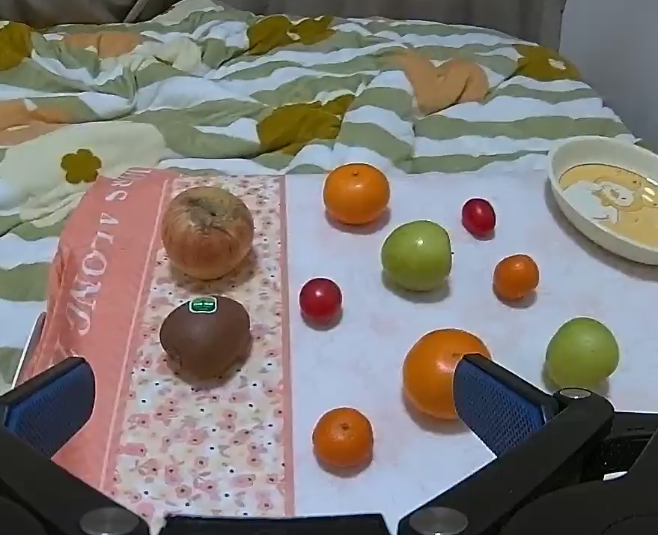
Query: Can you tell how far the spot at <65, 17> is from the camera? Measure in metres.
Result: 1.292 m.
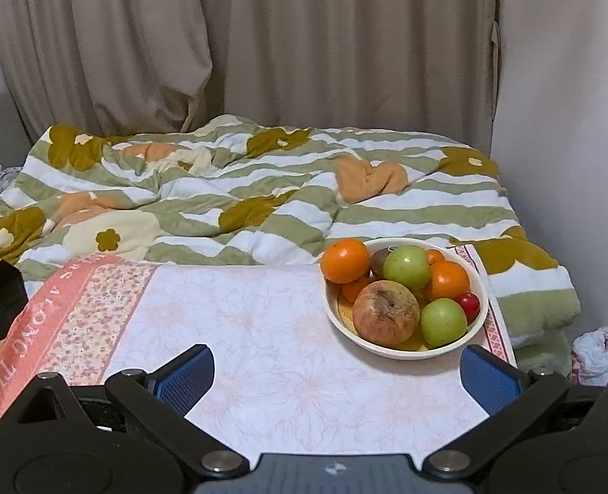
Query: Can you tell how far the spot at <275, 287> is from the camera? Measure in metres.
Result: 0.506 m.
